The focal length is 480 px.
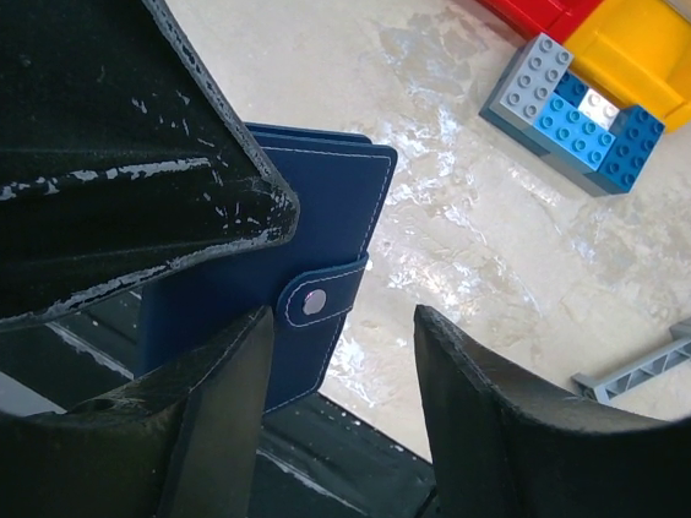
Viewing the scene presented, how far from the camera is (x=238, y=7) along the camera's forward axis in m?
0.363

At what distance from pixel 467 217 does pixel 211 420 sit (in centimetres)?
34.2

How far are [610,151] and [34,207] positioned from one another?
395 millimetres

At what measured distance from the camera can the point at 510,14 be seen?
369 millimetres

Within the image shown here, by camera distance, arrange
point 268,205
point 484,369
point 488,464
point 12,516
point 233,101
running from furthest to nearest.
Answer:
point 233,101 → point 268,205 → point 484,369 → point 488,464 → point 12,516

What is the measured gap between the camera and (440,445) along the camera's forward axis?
0.111 m

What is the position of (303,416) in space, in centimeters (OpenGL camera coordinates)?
(-3.4, -12.7, -38.6)

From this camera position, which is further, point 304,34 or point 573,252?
point 573,252

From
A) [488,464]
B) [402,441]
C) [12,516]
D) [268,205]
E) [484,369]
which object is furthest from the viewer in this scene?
[402,441]

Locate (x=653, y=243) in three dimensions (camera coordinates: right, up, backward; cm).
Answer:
(27.4, 1.4, -42.6)

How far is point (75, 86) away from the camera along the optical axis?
8.0cm

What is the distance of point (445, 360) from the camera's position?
0.106m

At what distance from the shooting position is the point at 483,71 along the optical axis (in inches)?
15.51

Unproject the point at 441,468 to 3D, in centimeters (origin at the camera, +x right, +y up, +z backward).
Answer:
(2.2, -4.8, -10.9)

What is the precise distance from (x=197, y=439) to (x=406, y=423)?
348 millimetres

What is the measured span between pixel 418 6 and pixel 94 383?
38.5cm

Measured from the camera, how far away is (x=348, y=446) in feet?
1.288

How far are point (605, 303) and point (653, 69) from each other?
0.206m

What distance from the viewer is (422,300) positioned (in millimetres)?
398

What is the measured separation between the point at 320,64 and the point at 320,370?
271 millimetres

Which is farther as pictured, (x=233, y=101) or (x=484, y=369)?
(x=233, y=101)

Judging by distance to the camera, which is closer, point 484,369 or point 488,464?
point 488,464

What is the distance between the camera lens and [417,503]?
0.401 metres
